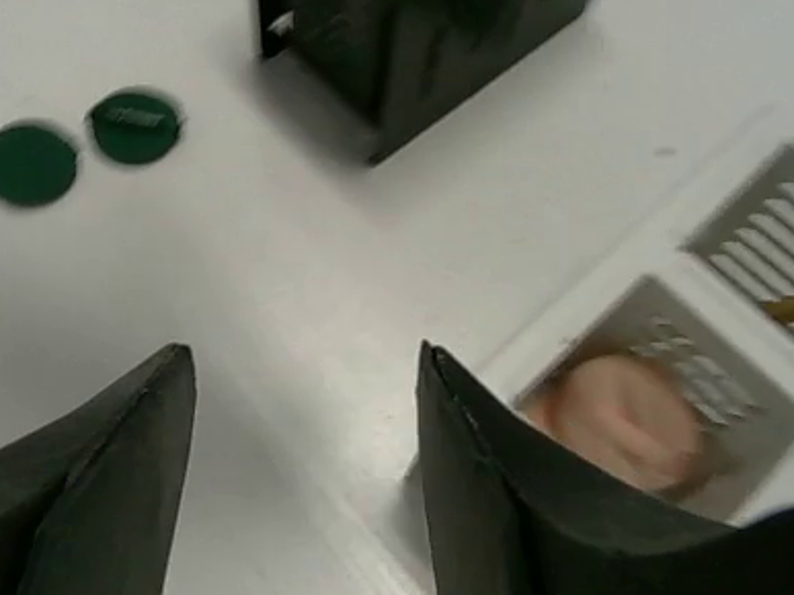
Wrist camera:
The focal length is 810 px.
1. Is a leftward sweep from the image centre the one that risks meeting the white organizer at (778, 220)? Format: JSON
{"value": "no"}
2. If the goal is to get the dark green disc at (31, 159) nearer the photo's vertical midline, should I tap its left or right side? Format: JSON
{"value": "left"}
